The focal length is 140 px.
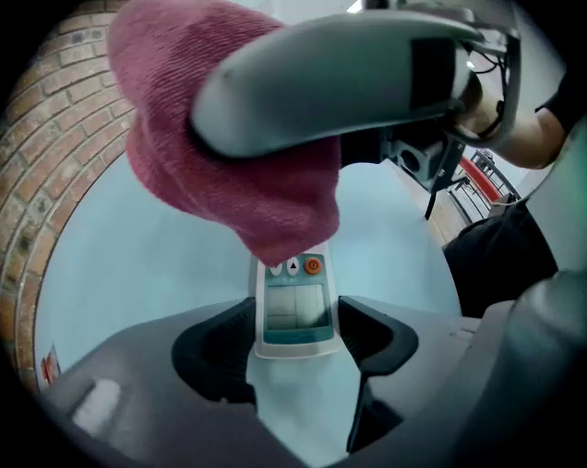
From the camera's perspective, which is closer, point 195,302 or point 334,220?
point 334,220

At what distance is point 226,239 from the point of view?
12.4 cm

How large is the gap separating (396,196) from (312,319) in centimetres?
21.4

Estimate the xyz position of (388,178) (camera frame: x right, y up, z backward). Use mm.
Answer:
(166, 98, -207)

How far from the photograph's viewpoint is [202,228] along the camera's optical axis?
0.128 meters

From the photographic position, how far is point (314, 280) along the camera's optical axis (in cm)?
7.3

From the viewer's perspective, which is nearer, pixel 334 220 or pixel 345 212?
pixel 334 220

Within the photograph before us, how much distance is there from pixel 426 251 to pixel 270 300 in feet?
0.621

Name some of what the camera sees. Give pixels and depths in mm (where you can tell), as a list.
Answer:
- pink cloth (224, 172)
- white remote control (293, 310): 66 mm

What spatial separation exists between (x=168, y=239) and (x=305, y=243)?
145mm

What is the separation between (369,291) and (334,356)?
0.198ft

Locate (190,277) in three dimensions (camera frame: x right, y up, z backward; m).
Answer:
(-0.088, -0.038, -0.102)

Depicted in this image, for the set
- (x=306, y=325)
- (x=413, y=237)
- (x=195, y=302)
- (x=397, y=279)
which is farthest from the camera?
(x=413, y=237)

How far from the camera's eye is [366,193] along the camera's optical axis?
176mm

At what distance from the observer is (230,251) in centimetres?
11.9

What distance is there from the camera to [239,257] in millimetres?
117

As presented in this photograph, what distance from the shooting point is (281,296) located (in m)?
0.068

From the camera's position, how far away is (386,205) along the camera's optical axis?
167 mm
